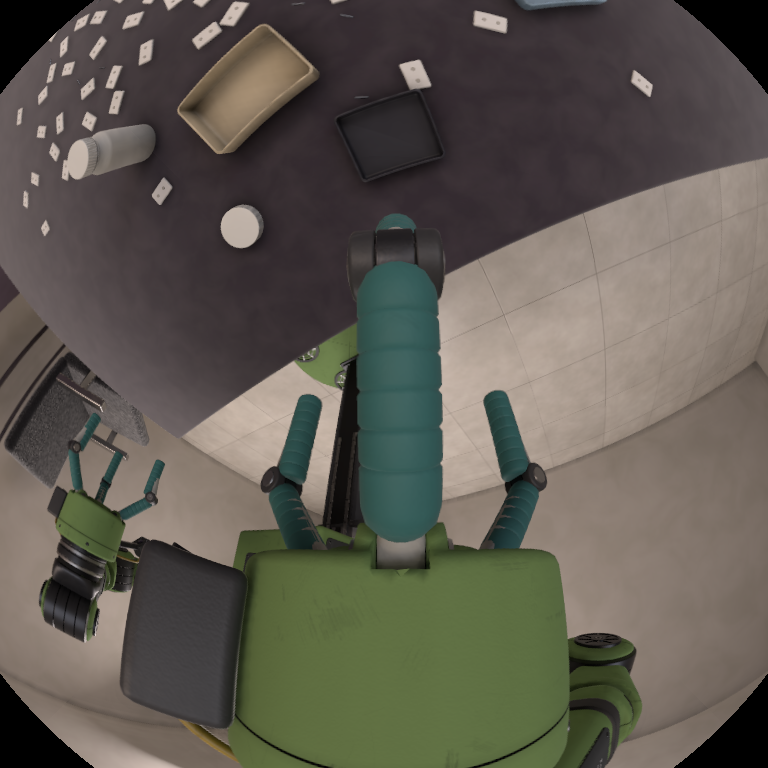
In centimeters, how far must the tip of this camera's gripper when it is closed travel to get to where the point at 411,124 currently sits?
25.3

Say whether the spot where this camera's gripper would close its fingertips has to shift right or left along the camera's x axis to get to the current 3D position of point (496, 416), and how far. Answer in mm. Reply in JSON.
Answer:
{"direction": "right", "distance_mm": 47}

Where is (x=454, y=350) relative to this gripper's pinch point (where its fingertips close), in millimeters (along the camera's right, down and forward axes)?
(329, -147, 1219)

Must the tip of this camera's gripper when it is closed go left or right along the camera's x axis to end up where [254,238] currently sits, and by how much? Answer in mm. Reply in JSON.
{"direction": "left", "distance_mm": 158}

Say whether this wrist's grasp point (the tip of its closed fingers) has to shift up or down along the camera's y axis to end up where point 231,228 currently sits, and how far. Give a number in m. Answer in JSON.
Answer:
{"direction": "up", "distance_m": 0.169}

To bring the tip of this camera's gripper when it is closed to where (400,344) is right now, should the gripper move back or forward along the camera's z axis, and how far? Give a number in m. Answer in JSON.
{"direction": "back", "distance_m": 0.091}

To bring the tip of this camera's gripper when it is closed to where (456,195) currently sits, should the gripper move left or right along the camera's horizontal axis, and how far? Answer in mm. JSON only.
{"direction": "right", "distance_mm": 70}

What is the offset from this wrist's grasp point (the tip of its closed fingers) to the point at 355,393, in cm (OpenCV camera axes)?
(-10.1, 4.4, 81.3)

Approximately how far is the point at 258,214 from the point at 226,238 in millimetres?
50

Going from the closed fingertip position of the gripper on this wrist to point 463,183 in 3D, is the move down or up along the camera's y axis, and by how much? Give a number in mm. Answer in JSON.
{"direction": "up", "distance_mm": 200}

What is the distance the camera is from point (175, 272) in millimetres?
320

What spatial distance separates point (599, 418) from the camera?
1.717 meters

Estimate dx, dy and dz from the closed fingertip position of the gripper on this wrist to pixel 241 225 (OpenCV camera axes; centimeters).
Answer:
(-17.2, -17.0, 13.9)

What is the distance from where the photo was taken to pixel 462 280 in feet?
3.571

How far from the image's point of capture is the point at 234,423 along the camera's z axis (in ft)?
6.147

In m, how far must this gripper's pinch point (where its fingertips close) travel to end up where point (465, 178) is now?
0.245

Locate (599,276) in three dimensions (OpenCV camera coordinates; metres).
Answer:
(0.969, -0.483, 0.989)

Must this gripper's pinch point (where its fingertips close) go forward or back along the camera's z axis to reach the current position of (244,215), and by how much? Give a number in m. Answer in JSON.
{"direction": "forward", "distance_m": 0.130}

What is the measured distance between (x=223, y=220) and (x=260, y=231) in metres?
0.049

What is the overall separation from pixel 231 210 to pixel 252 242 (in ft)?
0.158
